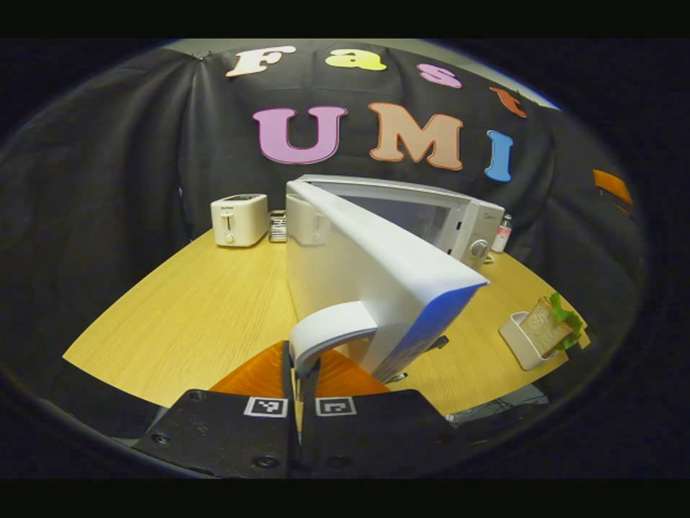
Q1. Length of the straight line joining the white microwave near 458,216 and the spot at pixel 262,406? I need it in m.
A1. approx. 0.464 m

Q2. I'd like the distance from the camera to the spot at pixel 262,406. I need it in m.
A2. approx. 0.063 m

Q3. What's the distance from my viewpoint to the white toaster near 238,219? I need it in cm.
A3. approx. 54.7 cm

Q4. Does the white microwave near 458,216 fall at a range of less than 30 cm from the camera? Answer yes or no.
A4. no

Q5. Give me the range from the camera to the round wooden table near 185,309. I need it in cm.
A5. approx. 31.1 cm

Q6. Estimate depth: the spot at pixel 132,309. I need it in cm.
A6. approx. 27.3 cm

